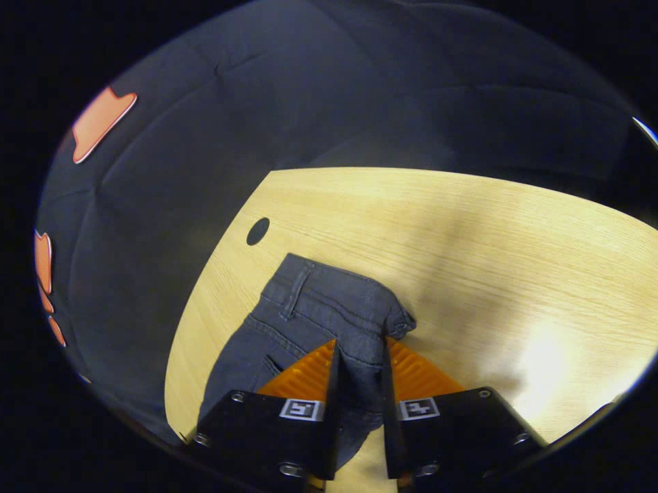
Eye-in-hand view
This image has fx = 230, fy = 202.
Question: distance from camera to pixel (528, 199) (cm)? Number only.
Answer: 13.0

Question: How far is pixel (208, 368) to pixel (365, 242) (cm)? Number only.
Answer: 30.9

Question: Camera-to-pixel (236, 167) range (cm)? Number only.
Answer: 42.6

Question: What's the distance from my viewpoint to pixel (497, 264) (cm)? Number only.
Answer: 12.6

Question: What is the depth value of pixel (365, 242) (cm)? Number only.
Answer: 21.0

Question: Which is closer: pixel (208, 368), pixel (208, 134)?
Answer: pixel (208, 368)

